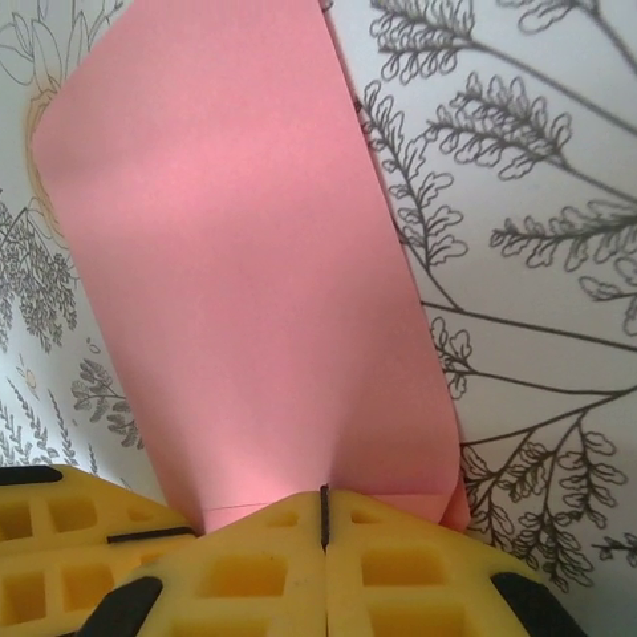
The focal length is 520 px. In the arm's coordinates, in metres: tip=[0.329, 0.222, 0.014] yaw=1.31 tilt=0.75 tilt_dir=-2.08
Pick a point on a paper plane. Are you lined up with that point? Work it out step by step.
Paper plane: at (235, 266)
Going straight down, the gripper lands at: (336, 507)
Error right in the picture ≈ -0.023 m
Error up in the picture ≈ 0.043 m
Picture right, in the arm's axes = (cos(yaw), sin(yaw)) = (cos(1.31), sin(1.31)) = (0.258, 0.966)
Picture up, in the arm's axes = (-sin(yaw), cos(yaw)) = (-0.966, 0.258)
Move = error right · picture right + error up · picture up = -0.023 · (0.258, 0.966) + 0.043 · (-0.966, 0.258) = (-0.047, -0.011) m
Goal = tip + move = (0.329, 0.222) + (-0.047, -0.011) = (0.282, 0.211) m
Distance to move = √((-0.047)² + (-0.011)²) = 0.048 m
Lined up (within 0.02 m)? 0.048 ≥ 0.02, so no
